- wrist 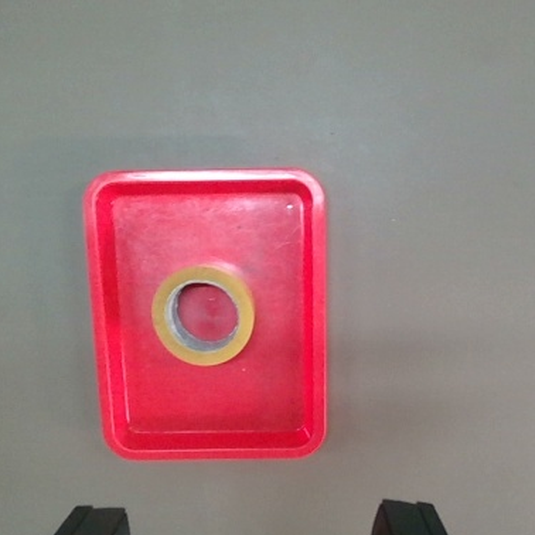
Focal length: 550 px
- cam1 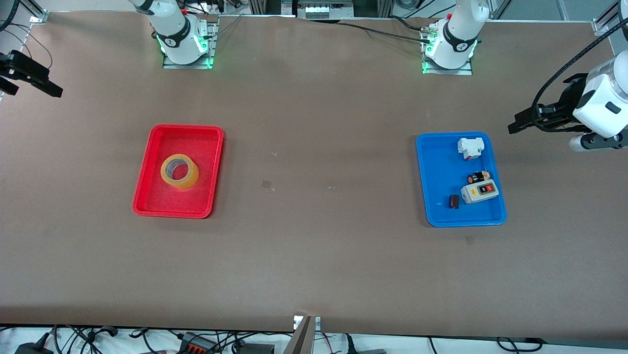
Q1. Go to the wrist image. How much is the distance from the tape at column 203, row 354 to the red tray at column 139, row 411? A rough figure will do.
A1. 13 centimeters

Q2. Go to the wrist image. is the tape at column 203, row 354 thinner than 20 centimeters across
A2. yes

